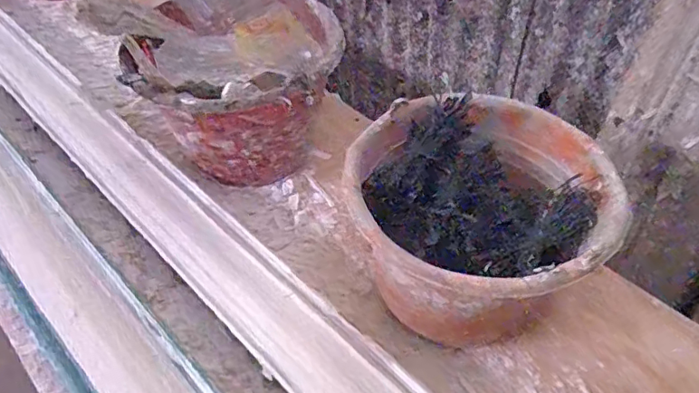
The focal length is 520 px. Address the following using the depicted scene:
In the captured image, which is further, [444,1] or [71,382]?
[444,1]

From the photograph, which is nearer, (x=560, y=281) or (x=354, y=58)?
(x=560, y=281)

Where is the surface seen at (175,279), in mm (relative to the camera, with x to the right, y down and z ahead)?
(-224, 106, 667)

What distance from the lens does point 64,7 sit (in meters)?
1.10

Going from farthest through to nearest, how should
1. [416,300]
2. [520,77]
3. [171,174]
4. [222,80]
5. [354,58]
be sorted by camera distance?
1. [354,58]
2. [520,77]
3. [171,174]
4. [222,80]
5. [416,300]

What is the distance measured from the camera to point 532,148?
23.58 inches

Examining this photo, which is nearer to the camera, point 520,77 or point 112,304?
point 112,304

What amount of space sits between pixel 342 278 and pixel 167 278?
8.96 inches

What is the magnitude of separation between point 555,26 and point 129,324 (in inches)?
37.29

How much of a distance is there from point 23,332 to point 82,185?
24.3cm

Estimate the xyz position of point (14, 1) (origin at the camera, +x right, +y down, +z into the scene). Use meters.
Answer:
(-0.747, -0.436, 1.160)

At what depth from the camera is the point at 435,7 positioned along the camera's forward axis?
120.7 centimetres

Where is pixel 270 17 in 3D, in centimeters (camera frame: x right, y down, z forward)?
(-10.5, -23.8, 69.0)

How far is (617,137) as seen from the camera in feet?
2.54

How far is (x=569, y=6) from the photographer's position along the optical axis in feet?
3.32

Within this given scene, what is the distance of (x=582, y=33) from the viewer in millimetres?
1016

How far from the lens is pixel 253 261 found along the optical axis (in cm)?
63.2

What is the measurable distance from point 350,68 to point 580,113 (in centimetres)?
65.6

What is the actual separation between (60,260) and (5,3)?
2.722 feet

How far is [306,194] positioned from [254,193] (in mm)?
75

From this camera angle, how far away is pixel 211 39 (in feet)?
2.13

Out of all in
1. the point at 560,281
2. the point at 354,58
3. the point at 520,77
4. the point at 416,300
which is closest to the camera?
the point at 560,281

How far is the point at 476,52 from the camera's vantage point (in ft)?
3.92
